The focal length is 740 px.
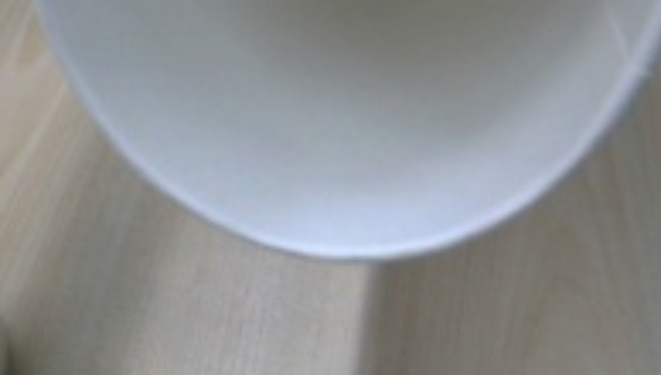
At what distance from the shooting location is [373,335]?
194 mm

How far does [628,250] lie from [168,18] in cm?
13.7

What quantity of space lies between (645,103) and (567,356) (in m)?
0.088

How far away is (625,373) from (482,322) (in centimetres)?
3.6

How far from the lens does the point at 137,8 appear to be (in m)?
0.123

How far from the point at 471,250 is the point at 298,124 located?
0.090 metres

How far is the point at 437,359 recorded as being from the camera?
18.8 centimetres

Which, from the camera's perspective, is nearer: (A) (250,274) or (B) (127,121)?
(B) (127,121)

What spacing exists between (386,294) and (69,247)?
0.099m

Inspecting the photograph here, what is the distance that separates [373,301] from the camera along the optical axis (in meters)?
0.200

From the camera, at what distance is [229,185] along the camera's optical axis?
119 millimetres

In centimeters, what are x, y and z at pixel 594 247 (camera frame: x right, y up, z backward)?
(7.1, -1.6, -20.3)

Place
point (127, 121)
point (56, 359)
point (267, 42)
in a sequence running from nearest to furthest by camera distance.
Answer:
1. point (127, 121)
2. point (267, 42)
3. point (56, 359)

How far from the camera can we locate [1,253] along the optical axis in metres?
0.225

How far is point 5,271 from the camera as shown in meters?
0.222

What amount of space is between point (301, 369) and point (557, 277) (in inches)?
2.83

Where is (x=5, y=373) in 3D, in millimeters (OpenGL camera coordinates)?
(-91, -52, -197)

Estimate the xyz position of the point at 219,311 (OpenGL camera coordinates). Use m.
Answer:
(-0.031, -0.035, -0.204)

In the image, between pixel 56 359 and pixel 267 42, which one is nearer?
pixel 267 42

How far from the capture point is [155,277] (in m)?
0.213

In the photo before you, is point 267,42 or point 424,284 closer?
point 267,42

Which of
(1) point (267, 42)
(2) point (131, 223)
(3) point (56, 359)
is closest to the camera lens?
(1) point (267, 42)

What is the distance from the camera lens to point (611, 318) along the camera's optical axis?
18.9 cm
